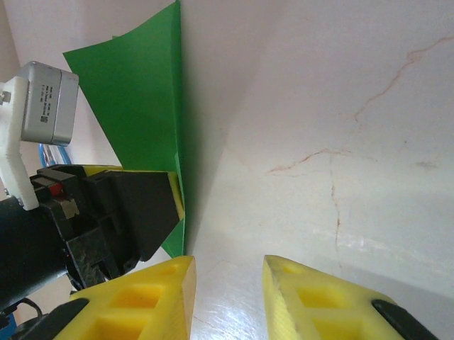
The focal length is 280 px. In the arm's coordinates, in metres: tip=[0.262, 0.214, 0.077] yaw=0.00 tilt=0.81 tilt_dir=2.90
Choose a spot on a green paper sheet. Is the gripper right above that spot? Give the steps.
Green paper sheet: pixel (130, 74)
Where the gripper would land: (323, 210)
Error right in the picture ≈ -0.151 m
Error up in the picture ≈ 0.068 m
Picture right, in the arm's axes = (cos(yaw), sin(yaw)) = (cos(0.00), sin(0.00)) = (1.000, 0.000)
Picture up, in the arm's axes = (-sin(yaw), cos(yaw)) = (0.000, 1.000)
Move = error right × picture right + error up × picture up = -0.151 × (1.000, 0.000) + 0.068 × (0.000, 1.000) = (-0.151, 0.068) m
New position = tip + move = (0.262, 0.214) + (-0.151, 0.068) = (0.111, 0.282) m
Distance to move = √((-0.151)² + 0.068²) = 0.166 m
Lined up (within 0.02 m)? 0.166 ≥ 0.02, so no
